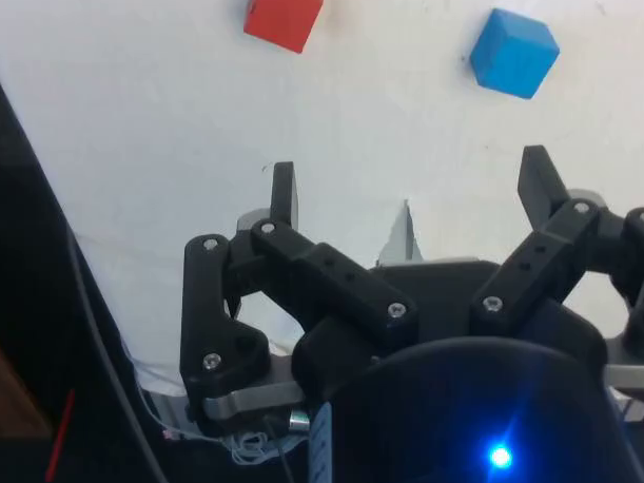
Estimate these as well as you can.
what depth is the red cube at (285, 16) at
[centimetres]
I'd say 50.0 cm.
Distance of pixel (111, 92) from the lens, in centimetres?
That's 60.4 cm.
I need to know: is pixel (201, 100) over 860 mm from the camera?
No
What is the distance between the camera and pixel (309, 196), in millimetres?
That's 694 mm.
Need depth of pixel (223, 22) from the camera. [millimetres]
Its depth is about 557 mm.
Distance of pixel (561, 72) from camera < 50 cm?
No
